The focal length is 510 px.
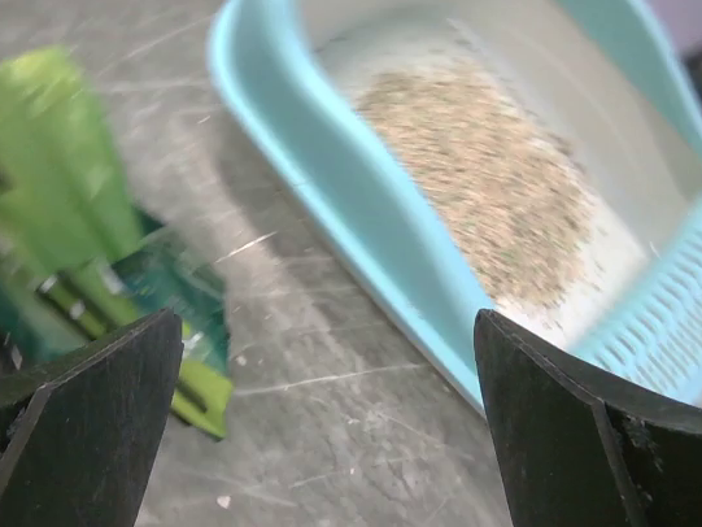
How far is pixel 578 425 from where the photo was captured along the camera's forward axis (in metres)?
0.083

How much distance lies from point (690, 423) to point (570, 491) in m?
0.027

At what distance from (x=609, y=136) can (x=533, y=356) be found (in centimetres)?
48.6

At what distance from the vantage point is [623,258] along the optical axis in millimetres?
521

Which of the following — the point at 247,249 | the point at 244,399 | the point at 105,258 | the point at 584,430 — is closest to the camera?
the point at 584,430

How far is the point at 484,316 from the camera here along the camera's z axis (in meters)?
0.142

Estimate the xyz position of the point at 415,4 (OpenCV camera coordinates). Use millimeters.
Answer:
(69, -276, 538)

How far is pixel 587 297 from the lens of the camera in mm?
501

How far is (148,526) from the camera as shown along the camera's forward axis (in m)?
0.375

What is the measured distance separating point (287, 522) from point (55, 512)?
35.0 centimetres

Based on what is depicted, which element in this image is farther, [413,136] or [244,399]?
[413,136]

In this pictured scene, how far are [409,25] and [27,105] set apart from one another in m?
0.405

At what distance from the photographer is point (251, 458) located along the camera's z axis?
40.2 cm

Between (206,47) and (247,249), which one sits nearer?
(247,249)

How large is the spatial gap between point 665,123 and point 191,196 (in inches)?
16.84

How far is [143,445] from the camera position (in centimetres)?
12.1

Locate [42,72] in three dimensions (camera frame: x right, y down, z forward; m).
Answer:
(-0.157, -0.097, 0.253)

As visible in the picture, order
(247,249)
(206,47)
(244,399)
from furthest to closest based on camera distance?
(206,47) > (247,249) > (244,399)

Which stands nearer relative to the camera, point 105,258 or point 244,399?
point 105,258

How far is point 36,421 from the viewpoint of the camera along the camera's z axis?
0.079 metres

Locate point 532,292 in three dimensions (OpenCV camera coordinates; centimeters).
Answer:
(17.3, 2.8, 48.7)

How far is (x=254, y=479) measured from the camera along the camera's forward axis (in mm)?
399

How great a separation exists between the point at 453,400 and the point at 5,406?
1.353 feet
